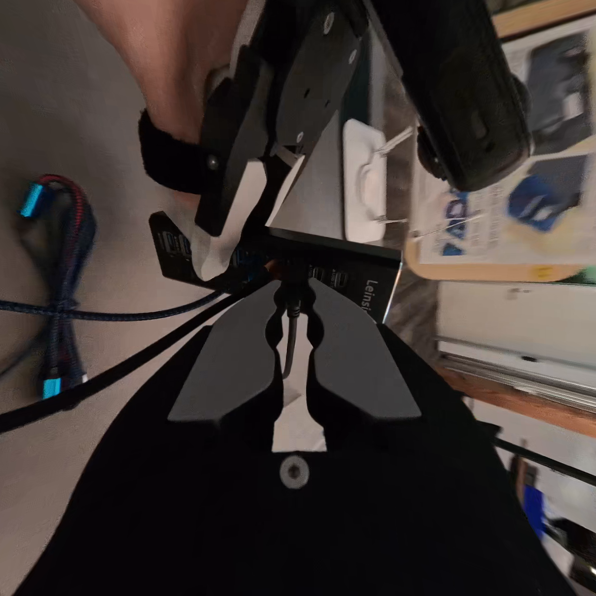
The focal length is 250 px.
distance camera to pixel (589, 574) ... 4184 millimetres
viewer distance to pixel (127, 311) ... 242 millimetres
camera range to pixel (536, 338) ... 3210 millimetres
pixel (201, 374) camera range ... 76 millimetres
pixel (507, 432) vs pixel (59, 404) nearer ... Pixel (59, 404)
